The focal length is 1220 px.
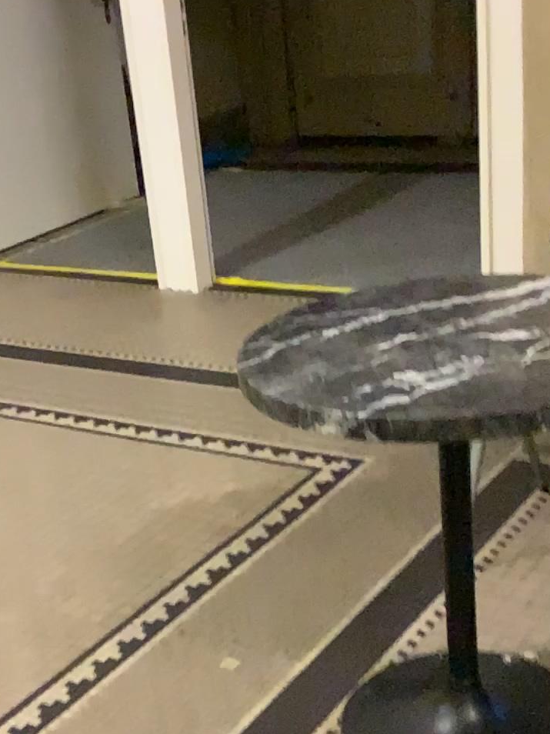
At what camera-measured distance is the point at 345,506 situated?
9.45 ft

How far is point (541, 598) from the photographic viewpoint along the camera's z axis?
7.95ft

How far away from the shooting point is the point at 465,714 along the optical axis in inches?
81.6

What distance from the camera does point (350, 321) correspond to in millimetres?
1896

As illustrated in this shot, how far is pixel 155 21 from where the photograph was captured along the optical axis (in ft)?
15.2

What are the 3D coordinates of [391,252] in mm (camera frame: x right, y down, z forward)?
(458, -448, 4905)

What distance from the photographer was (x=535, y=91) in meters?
3.09

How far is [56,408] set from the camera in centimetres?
370

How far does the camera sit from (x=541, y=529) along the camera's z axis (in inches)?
107

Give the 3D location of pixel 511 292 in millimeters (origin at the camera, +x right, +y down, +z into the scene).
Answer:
(369, -113, 1930)

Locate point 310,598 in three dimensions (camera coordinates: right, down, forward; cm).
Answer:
(7, 48, 252)

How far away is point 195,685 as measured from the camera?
2269 millimetres
